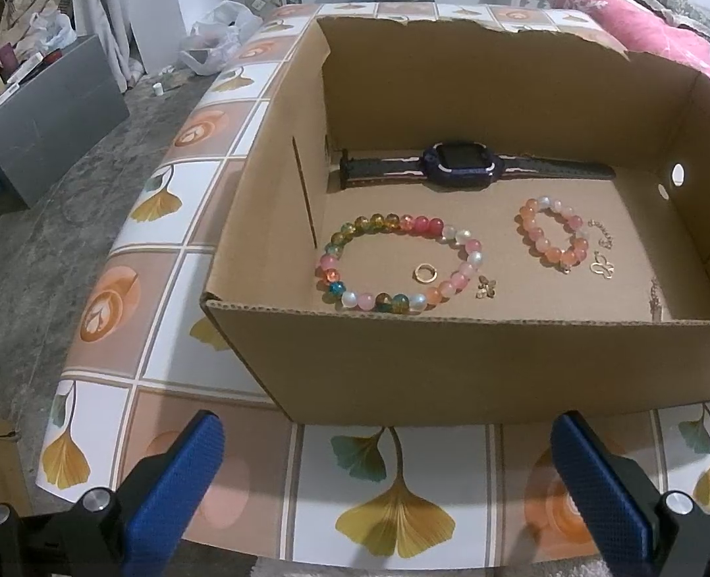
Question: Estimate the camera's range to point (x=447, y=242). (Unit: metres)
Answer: 0.250 m.

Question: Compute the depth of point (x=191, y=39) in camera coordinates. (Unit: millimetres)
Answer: 1410 mm.

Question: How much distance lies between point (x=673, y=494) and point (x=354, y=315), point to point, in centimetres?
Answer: 8.6 cm.

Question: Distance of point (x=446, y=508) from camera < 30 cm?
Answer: Yes.

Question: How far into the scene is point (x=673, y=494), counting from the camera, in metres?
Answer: 0.056 m.

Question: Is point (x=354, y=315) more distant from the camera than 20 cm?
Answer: No.

